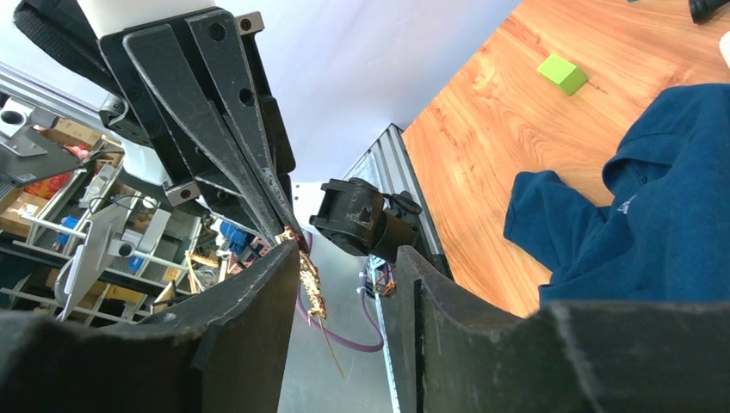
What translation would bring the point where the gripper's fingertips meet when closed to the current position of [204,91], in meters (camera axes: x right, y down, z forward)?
(-0.070, -0.073, 0.030)

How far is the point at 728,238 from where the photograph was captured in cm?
18.1

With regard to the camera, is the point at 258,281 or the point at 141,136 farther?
the point at 141,136

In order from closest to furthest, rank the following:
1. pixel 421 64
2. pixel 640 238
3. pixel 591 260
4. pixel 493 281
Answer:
pixel 640 238 < pixel 591 260 < pixel 493 281 < pixel 421 64

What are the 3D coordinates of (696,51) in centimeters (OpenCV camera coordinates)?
(30.0, -13.7, 32.8)

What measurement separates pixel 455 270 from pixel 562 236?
142 mm

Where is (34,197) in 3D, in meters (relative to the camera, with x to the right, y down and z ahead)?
(-3.256, -0.069, 3.646)

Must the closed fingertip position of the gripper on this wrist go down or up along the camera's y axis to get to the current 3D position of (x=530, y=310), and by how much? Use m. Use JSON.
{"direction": "down", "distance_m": 0.083}

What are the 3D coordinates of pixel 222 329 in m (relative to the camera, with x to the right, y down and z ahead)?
(-0.026, 0.024, 0.070)

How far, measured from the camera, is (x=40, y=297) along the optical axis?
12.889 ft

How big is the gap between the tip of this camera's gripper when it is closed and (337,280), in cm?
53.4

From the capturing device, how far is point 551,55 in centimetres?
43.7

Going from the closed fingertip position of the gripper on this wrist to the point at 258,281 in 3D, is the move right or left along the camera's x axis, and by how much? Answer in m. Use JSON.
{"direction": "left", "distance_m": 0.021}

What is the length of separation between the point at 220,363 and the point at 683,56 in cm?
44.9

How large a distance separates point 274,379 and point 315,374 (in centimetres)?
53.5

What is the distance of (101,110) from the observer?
302 millimetres

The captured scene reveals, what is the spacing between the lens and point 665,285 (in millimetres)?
192

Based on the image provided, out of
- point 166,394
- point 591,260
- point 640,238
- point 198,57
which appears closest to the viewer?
point 166,394

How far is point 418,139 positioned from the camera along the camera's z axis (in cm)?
64.9

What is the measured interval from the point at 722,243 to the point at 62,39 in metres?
0.37

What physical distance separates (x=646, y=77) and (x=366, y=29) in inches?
16.62

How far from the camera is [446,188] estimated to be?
0.53m

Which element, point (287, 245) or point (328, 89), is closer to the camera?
point (287, 245)

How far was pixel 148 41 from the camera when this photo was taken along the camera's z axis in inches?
6.43

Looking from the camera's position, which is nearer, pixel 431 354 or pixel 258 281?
pixel 431 354

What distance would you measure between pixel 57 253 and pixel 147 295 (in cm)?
96.2

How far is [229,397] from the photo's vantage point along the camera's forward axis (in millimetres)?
74
